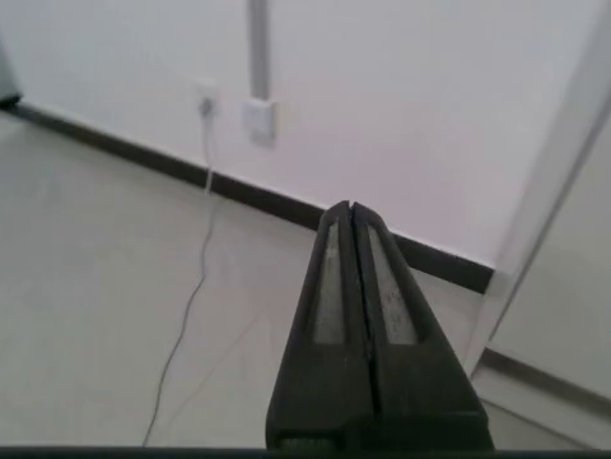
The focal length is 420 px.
Determine whether the floor near column 64, row 293 is positioned at a distance of less than 50 inches from the camera. Write 1 for yes and 0 for no.
1
Report the depth value at the surface at column 438, row 156.
Roughly 27.0 inches.
Estimate depth: the surface at column 141, row 250.
Roughly 34.2 inches.
